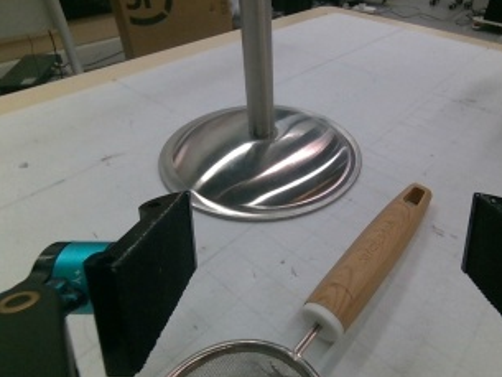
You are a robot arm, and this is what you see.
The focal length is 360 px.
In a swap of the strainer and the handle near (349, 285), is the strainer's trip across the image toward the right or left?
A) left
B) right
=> B)
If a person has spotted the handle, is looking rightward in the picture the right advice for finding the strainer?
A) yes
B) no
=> B)
